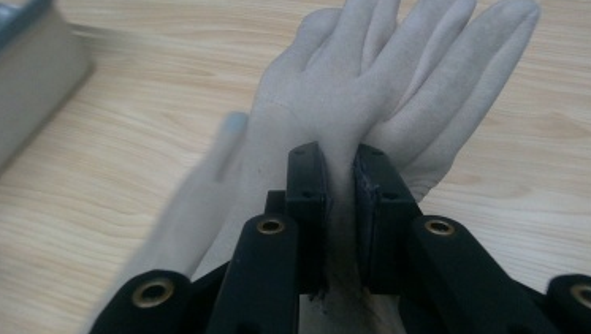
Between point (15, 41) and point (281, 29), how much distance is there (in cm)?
23.5

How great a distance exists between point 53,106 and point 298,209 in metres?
0.35

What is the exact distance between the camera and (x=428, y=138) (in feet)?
0.39

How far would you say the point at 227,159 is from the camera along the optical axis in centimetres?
28.5

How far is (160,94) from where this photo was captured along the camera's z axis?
33.4 centimetres

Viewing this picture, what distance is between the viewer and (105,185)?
11.17 inches

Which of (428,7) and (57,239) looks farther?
(57,239)

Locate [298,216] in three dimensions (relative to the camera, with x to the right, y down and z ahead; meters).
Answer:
(0.001, 0.011, 0.078)

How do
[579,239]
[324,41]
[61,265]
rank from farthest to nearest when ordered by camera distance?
[61,265]
[579,239]
[324,41]

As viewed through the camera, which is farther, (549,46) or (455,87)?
(549,46)

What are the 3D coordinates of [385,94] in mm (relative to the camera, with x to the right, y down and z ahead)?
(31, -25, 115)

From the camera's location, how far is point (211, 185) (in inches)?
10.70

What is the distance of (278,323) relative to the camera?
0.05 m

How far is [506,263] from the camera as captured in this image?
22.0cm

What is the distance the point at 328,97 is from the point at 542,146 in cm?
22.9

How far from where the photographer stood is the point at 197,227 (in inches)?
9.90

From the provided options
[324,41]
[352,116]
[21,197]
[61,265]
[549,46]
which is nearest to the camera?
[352,116]

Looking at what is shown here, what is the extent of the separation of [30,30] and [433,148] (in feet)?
1.09

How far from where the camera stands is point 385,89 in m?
0.12

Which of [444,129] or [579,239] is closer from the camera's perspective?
[444,129]

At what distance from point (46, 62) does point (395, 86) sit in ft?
1.08

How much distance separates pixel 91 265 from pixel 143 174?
0.08 metres

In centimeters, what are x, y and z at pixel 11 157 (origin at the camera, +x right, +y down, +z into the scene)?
(-25.1, -0.9, 30.5)
